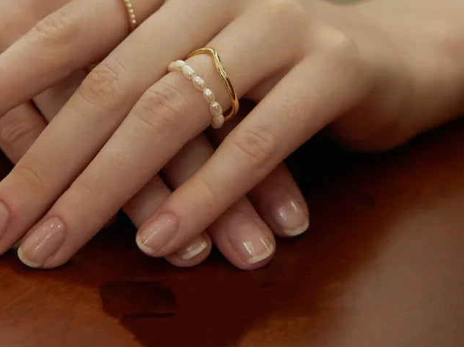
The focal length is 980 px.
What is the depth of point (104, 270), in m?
0.228
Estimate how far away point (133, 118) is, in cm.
23.6
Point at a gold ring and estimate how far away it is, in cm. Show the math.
Pixel: (222, 78)
Opposite edges: (205, 46), (236, 112)
Size in pixels = sqrt((236 - 205)^2 + (112 - 46)^2) = 73 px
True size: about 1.8 cm
Distance from the camera = focal length * true size / size in pixels = 980 * 1.8 / 73 = 24.2 cm
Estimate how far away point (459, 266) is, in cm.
23.5
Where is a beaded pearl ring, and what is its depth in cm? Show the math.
Pixel: (201, 88)
Opposite edges: (177, 60), (224, 121)
Size in pixels = sqrt((224 - 177)^2 + (121 - 60)^2) = 77 px
True size: about 1.9 cm
Distance from the camera = focal length * true size / size in pixels = 980 * 1.9 / 77 = 24.2 cm
